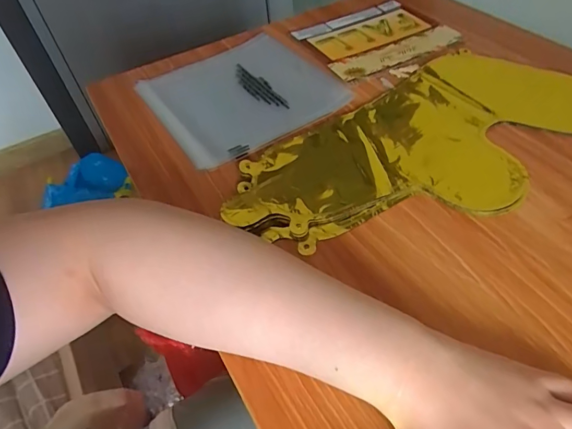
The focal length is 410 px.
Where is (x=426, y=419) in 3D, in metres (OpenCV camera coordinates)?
(0.075, 0.109, 0.216)

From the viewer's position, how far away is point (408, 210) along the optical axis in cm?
36.1

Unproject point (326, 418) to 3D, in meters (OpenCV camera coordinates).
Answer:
(0.026, 0.130, 0.263)

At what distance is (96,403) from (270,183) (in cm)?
42.5

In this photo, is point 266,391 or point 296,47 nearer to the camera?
point 266,391

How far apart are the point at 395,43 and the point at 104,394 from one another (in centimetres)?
64.1

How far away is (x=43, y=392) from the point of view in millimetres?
637

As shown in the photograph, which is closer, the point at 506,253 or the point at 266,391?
the point at 266,391

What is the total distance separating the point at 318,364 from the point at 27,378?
1.883 feet

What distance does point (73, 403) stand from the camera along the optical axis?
1.897ft

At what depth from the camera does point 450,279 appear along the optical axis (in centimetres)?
31.6

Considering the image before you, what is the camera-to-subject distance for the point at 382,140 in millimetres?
421

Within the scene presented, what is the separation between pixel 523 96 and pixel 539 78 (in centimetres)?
3.3

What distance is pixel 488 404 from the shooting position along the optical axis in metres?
0.221

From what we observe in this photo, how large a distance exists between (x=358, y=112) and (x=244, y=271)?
0.262 meters

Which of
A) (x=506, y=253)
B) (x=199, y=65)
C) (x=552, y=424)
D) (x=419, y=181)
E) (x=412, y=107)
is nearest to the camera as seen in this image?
(x=552, y=424)

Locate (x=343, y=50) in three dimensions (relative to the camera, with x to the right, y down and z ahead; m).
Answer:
(0.077, -0.217, 0.544)

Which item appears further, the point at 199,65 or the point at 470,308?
the point at 199,65

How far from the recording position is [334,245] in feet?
1.155

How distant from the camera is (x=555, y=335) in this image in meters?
0.277

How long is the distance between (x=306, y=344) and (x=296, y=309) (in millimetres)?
21

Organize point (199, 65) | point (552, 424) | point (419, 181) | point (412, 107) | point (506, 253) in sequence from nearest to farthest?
point (552, 424) → point (506, 253) → point (419, 181) → point (412, 107) → point (199, 65)

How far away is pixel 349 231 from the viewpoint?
0.356 meters
